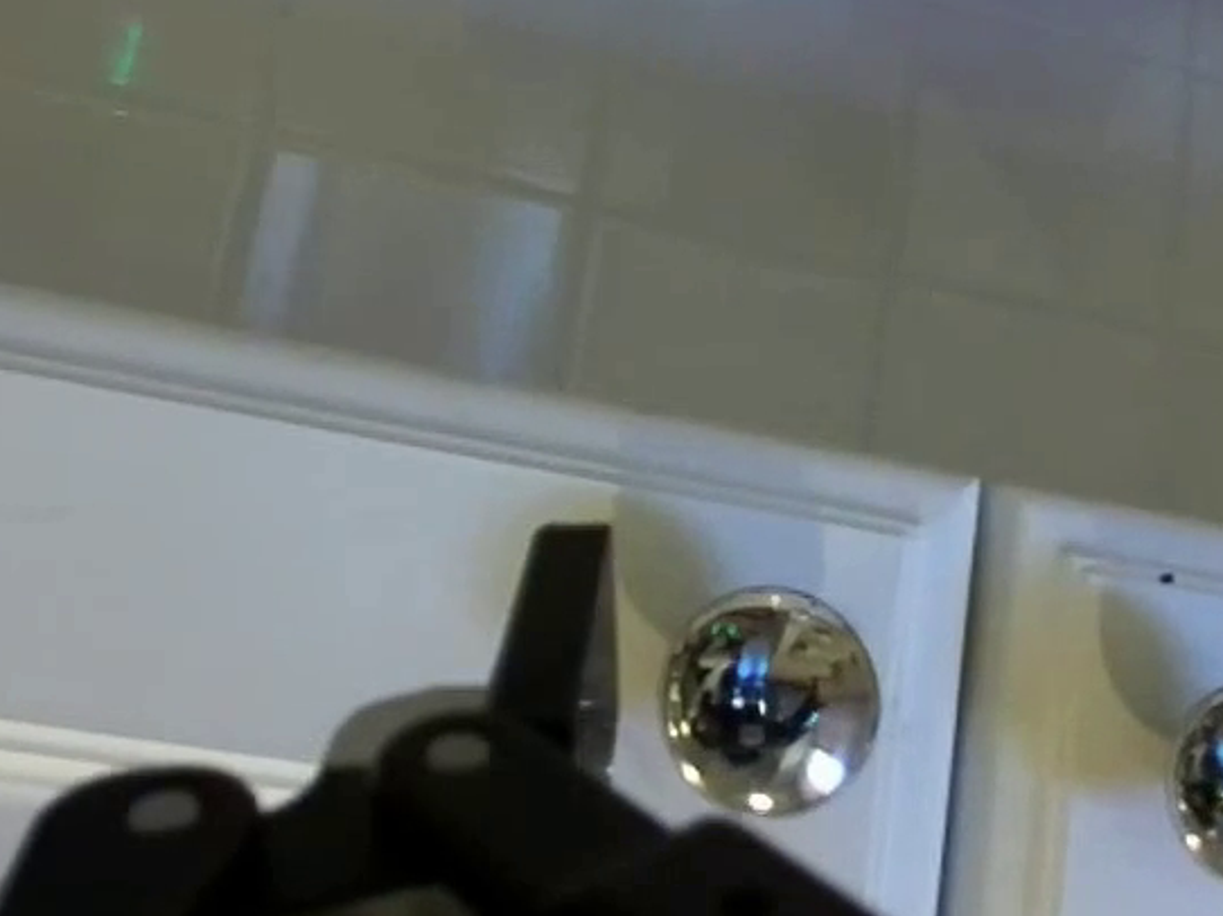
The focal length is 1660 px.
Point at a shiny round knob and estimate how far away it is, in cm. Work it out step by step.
Position in the image: (768, 680)
Opposite edges: (662, 701), (878, 701)
Apparent span = 878 - 662 = 216 px
Actual span ≈ 3.2 cm
Depth = focal length × actual span / apparent span = 1660 × 3.2 / 216 = 24.6 cm
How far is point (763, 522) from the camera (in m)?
0.26
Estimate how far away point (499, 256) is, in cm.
59.1
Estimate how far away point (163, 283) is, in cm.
55.7
